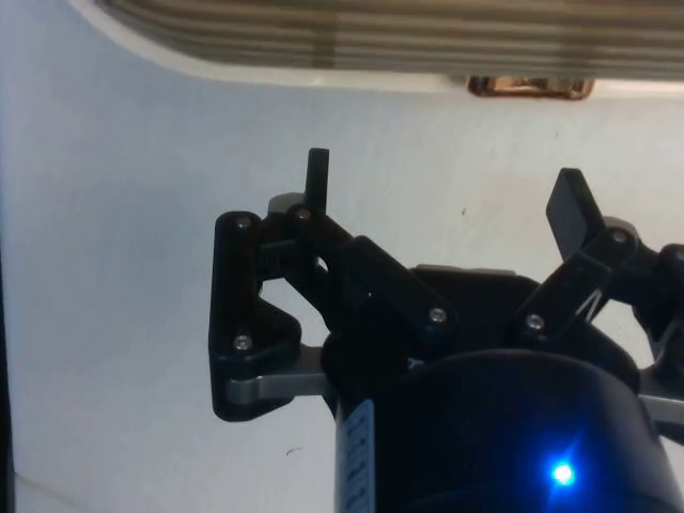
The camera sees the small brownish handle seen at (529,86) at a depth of 14.7in.
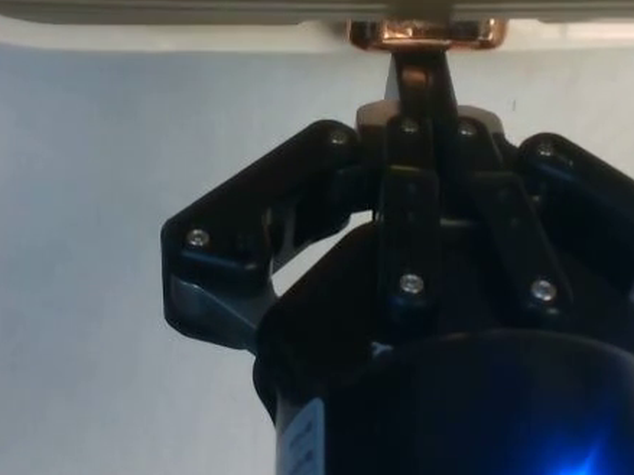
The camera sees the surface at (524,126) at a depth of 16.4in.
